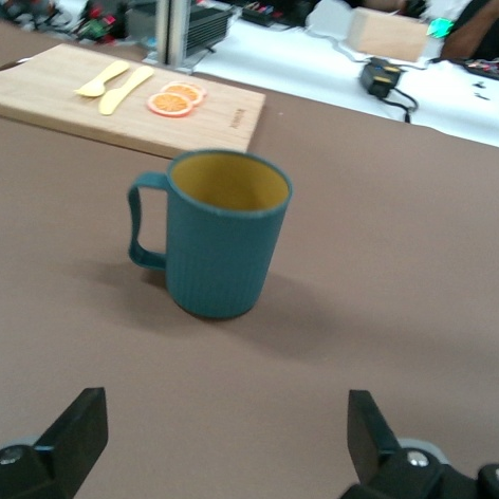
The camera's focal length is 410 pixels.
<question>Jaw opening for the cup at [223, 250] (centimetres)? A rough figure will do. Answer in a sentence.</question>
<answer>The width of the cup at [223, 250] is 11 centimetres.</answer>
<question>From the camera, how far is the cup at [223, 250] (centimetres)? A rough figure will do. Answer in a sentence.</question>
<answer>The cup at [223, 250] appears at a camera distance of 26 centimetres.</answer>
